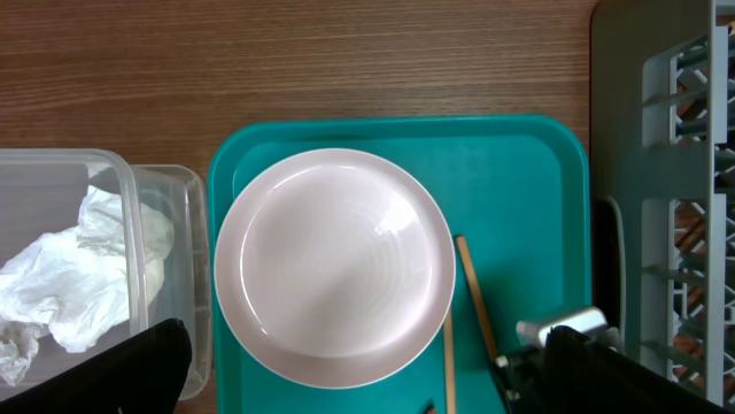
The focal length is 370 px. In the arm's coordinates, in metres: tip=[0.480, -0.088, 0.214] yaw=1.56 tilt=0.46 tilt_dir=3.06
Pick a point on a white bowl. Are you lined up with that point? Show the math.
White bowl: at (335, 253)
Spot straight below the gripper: (358, 249)
Error right in the image ≈ -0.019 m
Error up in the image ≈ -0.003 m
Image right, in the arm's axes = (cos(yaw), sin(yaw)) = (cos(1.56), sin(1.56)) = (0.011, 1.000)
Image up, in the arm's axes = (-sin(yaw), cos(yaw)) = (-1.000, 0.011)
Move = error right × image right + error up × image up = -0.019 × (0.011, 1.000) + (-0.003) × (-1.000, 0.011) = (0.003, -0.019) m
Target = tip + move = (0.480, -0.088) + (0.003, -0.019) = (0.483, -0.107) m
Length of the move = √(0.003² + (-0.019)²) = 0.019 m
Lined up (within 0.02 m)? 0.019 < 0.02, so yes
